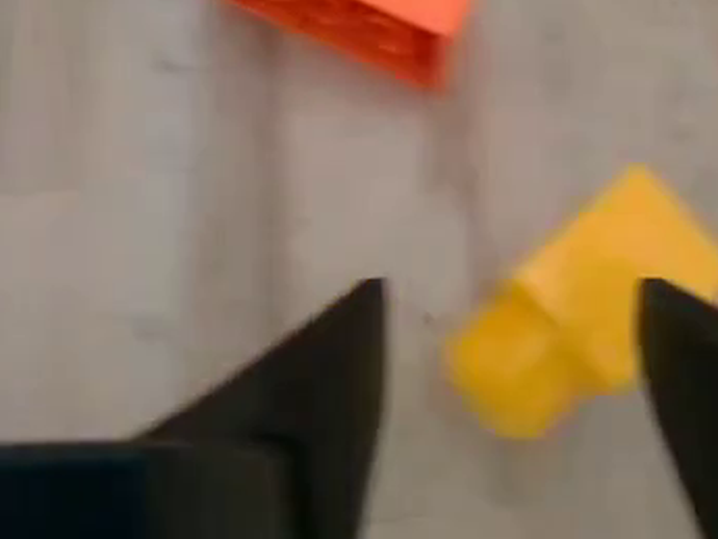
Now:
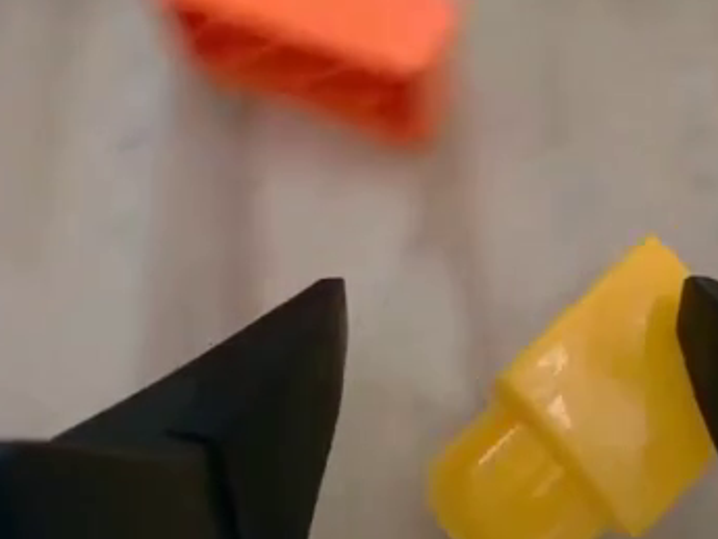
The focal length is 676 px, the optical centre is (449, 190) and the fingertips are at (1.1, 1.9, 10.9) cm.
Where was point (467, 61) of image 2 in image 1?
[482, 14]
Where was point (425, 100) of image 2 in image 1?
[447, 58]
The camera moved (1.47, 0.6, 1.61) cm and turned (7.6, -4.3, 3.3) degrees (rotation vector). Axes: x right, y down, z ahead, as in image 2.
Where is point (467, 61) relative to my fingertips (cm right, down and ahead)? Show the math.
In image 1: (482, 14)
Lens distortion: small
Without the rotation = (482, 14) rotated by (-7.6, 4.3, -3.3) degrees = (524, 103)
Disparity in x = 524 - 467 = 57 px
Pixels from centre = 524 - 449 = 75 px
Depth = (focal length * move right - pixels from centre * move ahead) / disparity = (676 * 1.47 - 75 * 1.61) / 57 = (993.72 - 120.75) / 57 = 872.97 / 57 = 15.3 cm
Right of the camera = (x - centre x) * depth / focal length = (467 - 449) * 15.3 / 676 = 0.4 cm
Down from the camera = (y - centre y) * depth / focal length = (61 - 190) * 15.3 / 676 = -2.9 cm
Offset = (right, down, depth) - fingertips = (0.4, -2.9, 15.3) - (1.1, 1.9, 10.9) = (-0.7, -4.8, 4.4) cm
Between the fingers? no
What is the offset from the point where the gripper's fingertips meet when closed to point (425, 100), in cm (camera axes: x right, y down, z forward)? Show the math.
In image 1: (447, 58)
Lens distortion: small
Without the rotation = (447, 58) rotated by (-7.6, 4.3, -3.3) degrees = (493, 148)
Disparity in x = 493 - 425 = 68 px
Pixels from centre = 493 - 449 = 44 px
Depth = (focal length * move right - pixels from centre * move ahead) / disparity = (676 * 1.47 - 44 * 1.61) / 68 = (993.72 - 70.84) / 68 = 922.88 / 68 = 13.6 cm
Right of the camera = (x - centre x) * depth / focal length = (425 - 449) * 13.6 / 676 = -0.5 cm
Down from the camera = (y - centre y) * depth / focal length = (100 - 190) * 13.6 / 676 = -1.8 cm
Offset = (right, down, depth) - fingertips = (-0.5, -1.8, 13.6) - (1.1, 1.9, 10.9) = (-1.6, -3.7, 2.7) cm
Between the fingers? no
